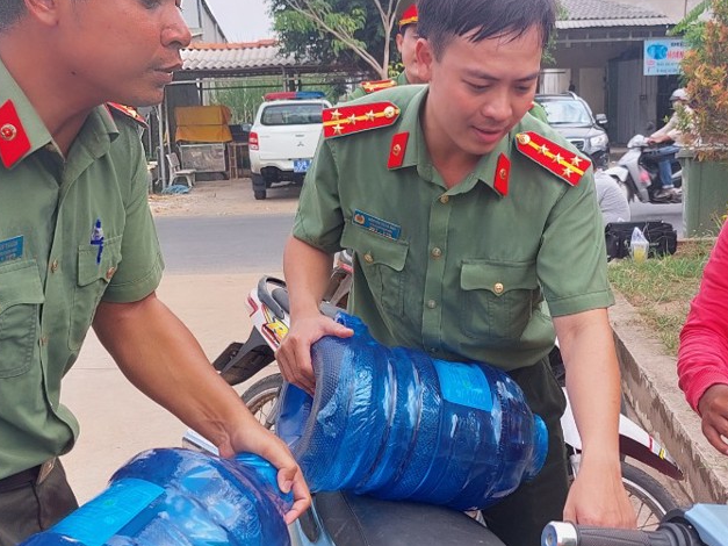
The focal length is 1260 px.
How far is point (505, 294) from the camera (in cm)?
224.2
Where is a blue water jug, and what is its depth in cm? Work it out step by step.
Position in the image: (409, 424)
Endpoints: (281, 399), (543, 452)
Apparent size = √((543 - 281)² + (452 - 399)²) = 267 px
Physical size ≈ 43.2 cm
Distance from the camera = focal length × physical size / apparent size = 1260 × 43.2 / 267 = 203.9 cm
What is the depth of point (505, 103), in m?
2.022
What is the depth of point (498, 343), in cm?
231.3
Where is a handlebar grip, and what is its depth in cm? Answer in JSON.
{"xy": [614, 544], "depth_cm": 141.8}
